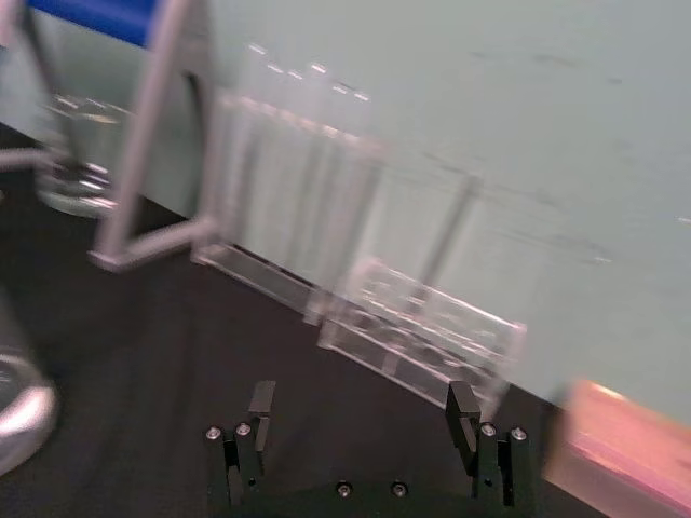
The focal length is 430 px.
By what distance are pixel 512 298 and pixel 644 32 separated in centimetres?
23.1

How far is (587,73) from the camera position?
326 millimetres

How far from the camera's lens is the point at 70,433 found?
256 millimetres

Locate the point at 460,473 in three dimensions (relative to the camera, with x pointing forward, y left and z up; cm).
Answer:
(31.0, -8.6, -15.7)

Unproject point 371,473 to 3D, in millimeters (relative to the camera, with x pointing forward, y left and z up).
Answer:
(290, -20, -147)

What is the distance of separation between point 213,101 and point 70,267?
0.214 metres

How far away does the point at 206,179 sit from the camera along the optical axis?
0.449 meters

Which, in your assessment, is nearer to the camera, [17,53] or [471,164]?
[471,164]

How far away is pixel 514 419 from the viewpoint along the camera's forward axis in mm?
379

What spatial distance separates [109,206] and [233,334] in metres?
0.259

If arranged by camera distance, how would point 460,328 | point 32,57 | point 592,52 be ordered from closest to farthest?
point 592,52
point 460,328
point 32,57

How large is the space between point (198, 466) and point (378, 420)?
0.453 feet

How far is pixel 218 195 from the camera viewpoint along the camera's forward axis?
1.472 ft

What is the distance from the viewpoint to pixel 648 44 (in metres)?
0.305

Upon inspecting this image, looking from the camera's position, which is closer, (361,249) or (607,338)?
(607,338)

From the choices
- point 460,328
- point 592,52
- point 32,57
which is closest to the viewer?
point 592,52

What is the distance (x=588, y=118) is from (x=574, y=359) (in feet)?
0.707

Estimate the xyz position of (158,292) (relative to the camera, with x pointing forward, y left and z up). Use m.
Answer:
(0.399, 0.174, -0.032)

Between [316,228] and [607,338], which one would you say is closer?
[607,338]

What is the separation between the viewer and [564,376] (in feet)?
1.320

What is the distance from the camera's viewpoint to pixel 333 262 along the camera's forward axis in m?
0.467

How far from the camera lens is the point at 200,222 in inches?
20.57

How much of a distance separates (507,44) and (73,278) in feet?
1.406
